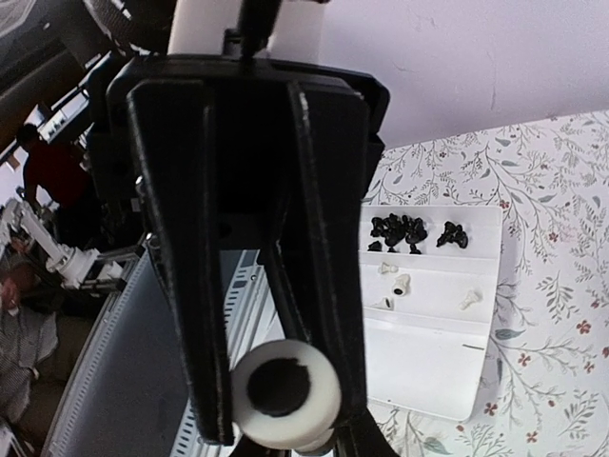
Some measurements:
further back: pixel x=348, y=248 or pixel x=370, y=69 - Pixel x=370, y=69.
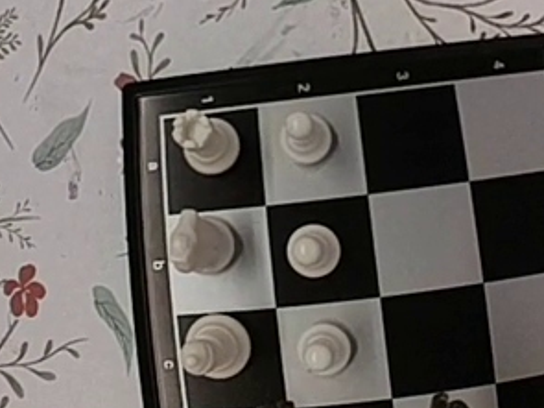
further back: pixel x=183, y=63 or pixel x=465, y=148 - Pixel x=183, y=63.
